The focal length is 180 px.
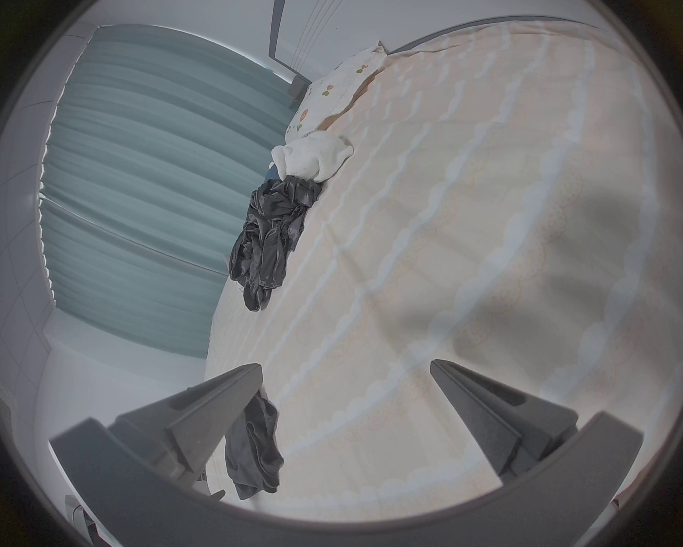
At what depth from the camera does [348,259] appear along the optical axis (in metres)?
0.220

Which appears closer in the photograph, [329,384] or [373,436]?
[373,436]

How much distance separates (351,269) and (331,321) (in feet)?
0.210

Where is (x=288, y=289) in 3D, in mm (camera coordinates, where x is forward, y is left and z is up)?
(328, 96, -28)

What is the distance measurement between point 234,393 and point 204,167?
1.651 m

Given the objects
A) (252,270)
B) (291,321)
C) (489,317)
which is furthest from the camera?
(252,270)

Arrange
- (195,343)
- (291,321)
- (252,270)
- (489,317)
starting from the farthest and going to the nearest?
(195,343)
(252,270)
(291,321)
(489,317)

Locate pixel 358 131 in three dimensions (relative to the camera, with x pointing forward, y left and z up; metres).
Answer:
(0.326, -0.035, 0.297)

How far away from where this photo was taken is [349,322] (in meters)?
0.188

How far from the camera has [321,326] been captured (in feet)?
0.726

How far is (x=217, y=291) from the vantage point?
1.723m

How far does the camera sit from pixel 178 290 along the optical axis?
1526mm

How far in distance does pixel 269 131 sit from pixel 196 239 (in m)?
1.083

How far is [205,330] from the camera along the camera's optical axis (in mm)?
1938

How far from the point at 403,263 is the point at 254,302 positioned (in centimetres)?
35.6

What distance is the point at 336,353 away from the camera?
18.7cm

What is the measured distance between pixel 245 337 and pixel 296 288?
28.8 cm

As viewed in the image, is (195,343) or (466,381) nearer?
(466,381)

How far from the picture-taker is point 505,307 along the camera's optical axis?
3.46 inches

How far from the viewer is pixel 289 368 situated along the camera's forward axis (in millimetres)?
248

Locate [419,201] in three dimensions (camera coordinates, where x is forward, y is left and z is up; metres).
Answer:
(0.163, -0.075, 0.069)

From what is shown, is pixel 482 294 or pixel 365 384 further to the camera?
pixel 365 384

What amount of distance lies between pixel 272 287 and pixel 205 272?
1676 mm
